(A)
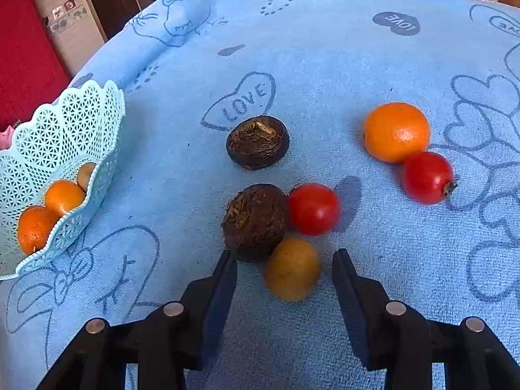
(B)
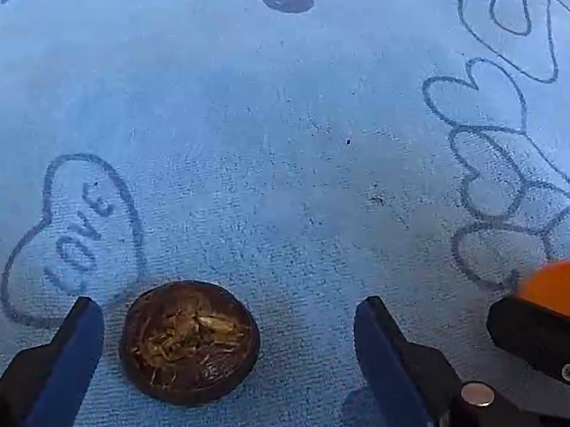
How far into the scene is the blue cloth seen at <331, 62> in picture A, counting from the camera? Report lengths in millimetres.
239

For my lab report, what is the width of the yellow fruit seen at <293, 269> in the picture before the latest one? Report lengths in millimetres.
24

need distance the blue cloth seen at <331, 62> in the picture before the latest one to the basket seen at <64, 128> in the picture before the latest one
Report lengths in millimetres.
300

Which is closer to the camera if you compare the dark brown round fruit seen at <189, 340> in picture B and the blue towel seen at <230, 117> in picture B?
dark brown round fruit

